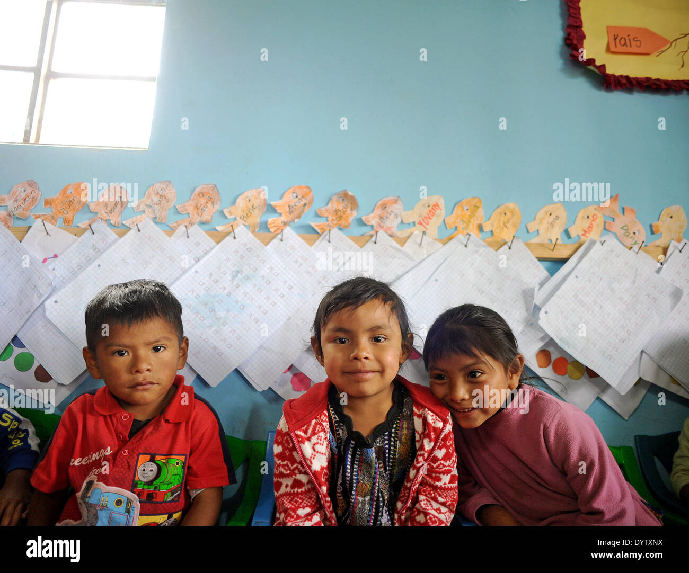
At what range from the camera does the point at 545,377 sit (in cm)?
126

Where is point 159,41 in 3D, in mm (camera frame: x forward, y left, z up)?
(1423, 557, 737)

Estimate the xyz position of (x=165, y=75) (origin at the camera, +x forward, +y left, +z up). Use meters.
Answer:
(1.37, 0.52, 0.61)

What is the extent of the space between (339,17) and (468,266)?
832 millimetres

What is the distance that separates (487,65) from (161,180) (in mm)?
1002

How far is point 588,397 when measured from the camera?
1256 millimetres

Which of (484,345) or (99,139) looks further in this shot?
(99,139)

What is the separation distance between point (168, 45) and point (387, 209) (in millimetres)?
808

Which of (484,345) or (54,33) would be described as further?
(54,33)

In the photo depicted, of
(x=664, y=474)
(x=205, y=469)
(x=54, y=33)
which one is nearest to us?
(x=205, y=469)

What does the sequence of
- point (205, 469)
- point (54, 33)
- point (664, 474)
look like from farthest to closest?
point (54, 33)
point (664, 474)
point (205, 469)

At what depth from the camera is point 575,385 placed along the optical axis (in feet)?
4.14

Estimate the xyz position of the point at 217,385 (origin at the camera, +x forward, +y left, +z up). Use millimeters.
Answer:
(1235, 333, -259)

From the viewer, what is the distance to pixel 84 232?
1276 millimetres

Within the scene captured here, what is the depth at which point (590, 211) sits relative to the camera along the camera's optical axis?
133 centimetres

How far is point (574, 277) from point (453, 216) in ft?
1.19

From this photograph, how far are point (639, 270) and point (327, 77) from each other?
1.03m

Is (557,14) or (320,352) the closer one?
(320,352)

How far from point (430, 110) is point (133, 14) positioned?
0.96 metres

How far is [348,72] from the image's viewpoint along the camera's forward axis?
4.54 ft

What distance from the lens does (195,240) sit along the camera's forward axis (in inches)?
50.3

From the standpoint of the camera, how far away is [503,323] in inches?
41.9

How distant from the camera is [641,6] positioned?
4.64 feet
